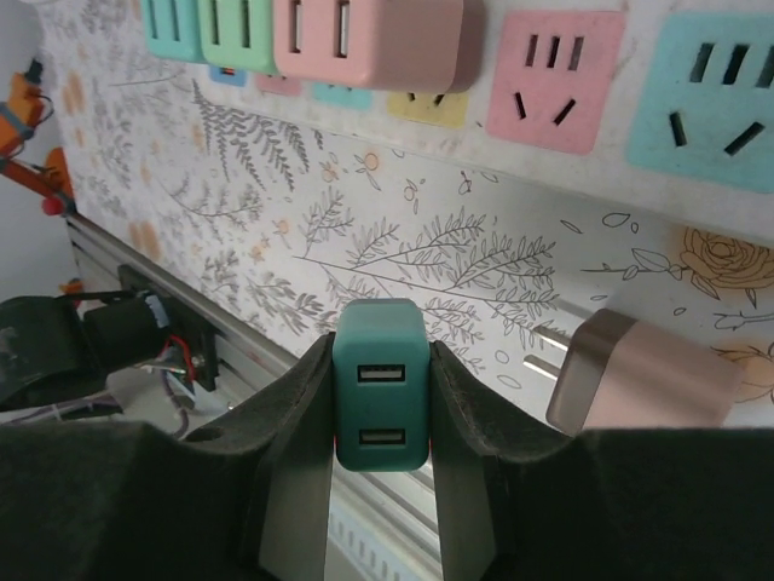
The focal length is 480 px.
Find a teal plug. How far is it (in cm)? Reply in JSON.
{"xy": [382, 418], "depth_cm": 12.3}
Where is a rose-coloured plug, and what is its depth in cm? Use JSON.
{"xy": [641, 378], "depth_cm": 13.6}
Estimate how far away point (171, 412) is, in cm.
54.6
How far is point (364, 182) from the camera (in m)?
0.230
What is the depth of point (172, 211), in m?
0.398
